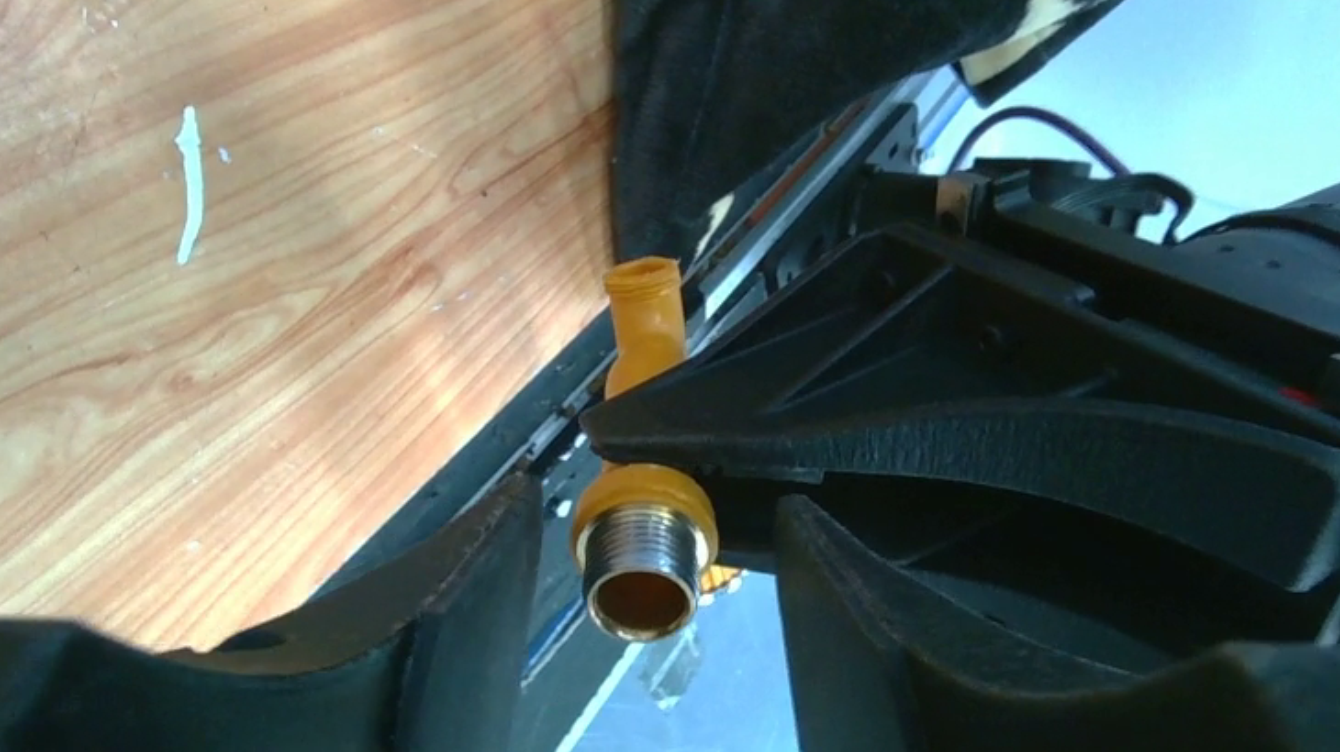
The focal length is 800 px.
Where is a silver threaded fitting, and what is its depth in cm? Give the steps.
Pixel: (643, 541)
Opposite edges: (641, 505), (641, 641)
Size in the image = 641 - 505 = 136 px
Actual size ≈ 2.3 cm
Depth = focal length * actual size / size in the image = 800 * 2.3 / 136 = 13.5 cm
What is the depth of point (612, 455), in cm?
15.2
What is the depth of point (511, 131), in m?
0.25
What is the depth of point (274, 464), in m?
0.21
